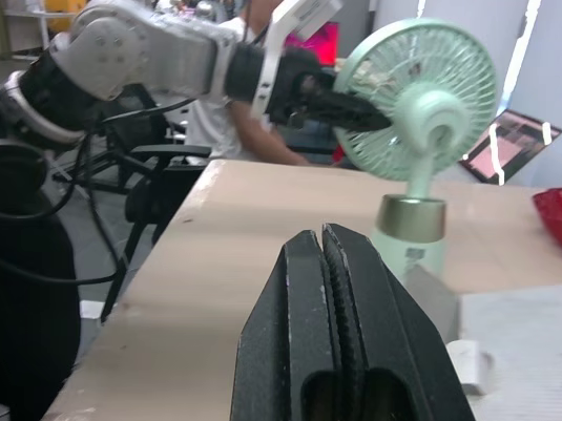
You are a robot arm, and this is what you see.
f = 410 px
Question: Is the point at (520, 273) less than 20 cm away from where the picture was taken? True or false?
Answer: false

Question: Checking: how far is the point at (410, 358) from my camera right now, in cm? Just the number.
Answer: 6.1

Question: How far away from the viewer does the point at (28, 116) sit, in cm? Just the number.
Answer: 31.6

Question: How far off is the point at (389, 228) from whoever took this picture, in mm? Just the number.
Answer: 408

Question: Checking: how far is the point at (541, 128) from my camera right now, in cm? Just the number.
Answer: 95.2

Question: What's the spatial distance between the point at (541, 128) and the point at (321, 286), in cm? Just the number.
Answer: 108.9

